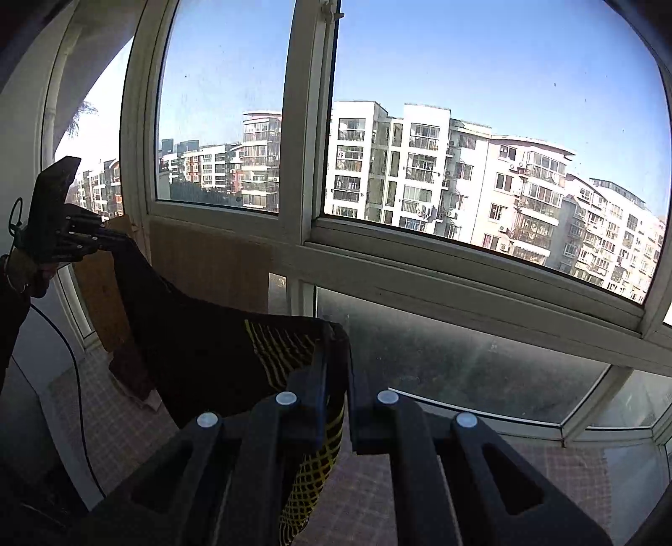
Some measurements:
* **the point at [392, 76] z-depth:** 0.341 metres
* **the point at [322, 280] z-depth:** 0.499 metres
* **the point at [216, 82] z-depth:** 0.454 metres
